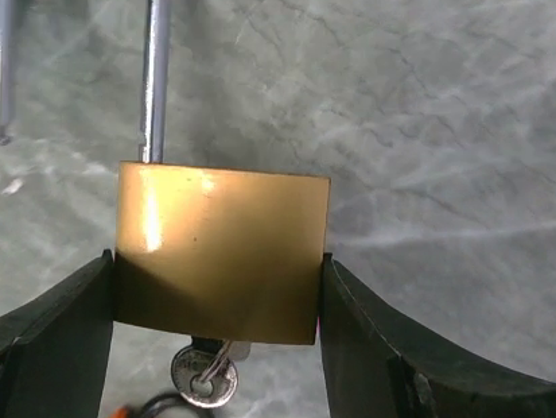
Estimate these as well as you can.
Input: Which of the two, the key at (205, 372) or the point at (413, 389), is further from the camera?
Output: The key at (205, 372) sits farther back.
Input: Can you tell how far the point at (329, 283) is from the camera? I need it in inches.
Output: Looks like 4.9 inches.
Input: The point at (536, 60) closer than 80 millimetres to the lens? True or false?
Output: False
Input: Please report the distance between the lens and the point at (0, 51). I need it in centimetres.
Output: That's 15.2 centimetres.
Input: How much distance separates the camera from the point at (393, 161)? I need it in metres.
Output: Somewhere near 0.172 metres.
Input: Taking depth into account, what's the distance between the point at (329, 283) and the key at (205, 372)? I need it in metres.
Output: About 0.046 metres, straight-line.
